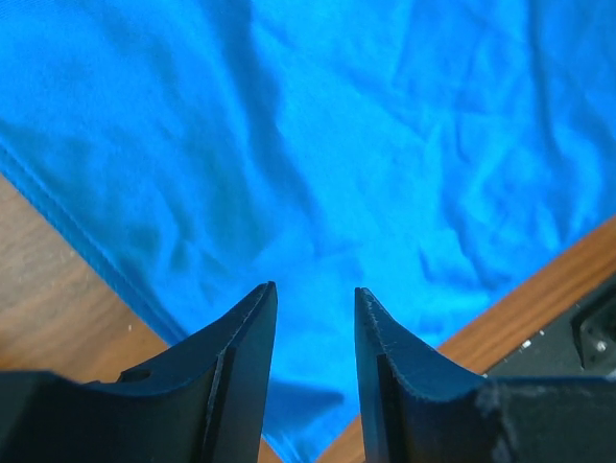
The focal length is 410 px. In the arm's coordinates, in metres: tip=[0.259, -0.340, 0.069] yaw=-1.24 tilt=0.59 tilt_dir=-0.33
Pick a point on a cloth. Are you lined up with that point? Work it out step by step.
Cloth: at (409, 136)
Going straight down, the gripper lands at: (273, 236)
Gap right in the picture ≈ 0.073 m
Gap up in the picture ≈ 0.044 m
Picture right, in the arm's axes = (cos(yaw), sin(yaw)) = (cos(-1.24), sin(-1.24)) = (0.325, -0.946)
Picture up, in the arm's axes = (-sin(yaw), cos(yaw)) = (0.946, 0.325)
Move = gap right × picture right + gap up × picture up = 0.073 × (0.325, -0.946) + 0.044 × (0.946, 0.325) = (0.065, -0.055) m
Goal = tip + move = (0.259, -0.340) + (0.065, -0.055) = (0.324, -0.395) m
Length of the move = √(0.065² + (-0.055)²) = 0.085 m
Lined up (within 0.02 m)? 0.085 ≥ 0.02, so no
